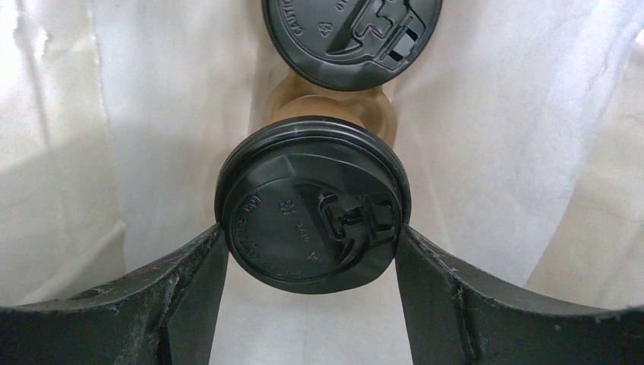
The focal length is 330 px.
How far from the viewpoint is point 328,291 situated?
0.152 meters

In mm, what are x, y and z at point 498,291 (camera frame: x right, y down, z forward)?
(41, 25, 76)

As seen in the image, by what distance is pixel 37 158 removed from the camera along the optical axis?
0.723 feet

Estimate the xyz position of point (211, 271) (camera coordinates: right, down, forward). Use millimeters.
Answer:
(-40, 31, 117)

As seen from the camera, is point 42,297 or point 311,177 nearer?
point 311,177

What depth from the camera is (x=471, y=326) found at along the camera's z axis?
0.074 m

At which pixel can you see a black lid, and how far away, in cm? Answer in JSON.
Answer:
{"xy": [313, 204], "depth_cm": 13.1}

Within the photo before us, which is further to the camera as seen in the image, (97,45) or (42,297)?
(42,297)

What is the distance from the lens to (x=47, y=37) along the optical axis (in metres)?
0.196

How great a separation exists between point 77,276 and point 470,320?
310mm

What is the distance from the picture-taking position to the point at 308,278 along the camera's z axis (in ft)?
0.487

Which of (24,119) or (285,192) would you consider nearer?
(285,192)

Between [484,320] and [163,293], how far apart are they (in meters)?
0.075

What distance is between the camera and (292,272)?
147 millimetres

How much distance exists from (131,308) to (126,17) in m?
0.217

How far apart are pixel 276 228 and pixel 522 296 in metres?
0.090

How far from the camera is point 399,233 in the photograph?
139mm

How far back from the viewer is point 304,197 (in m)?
0.129
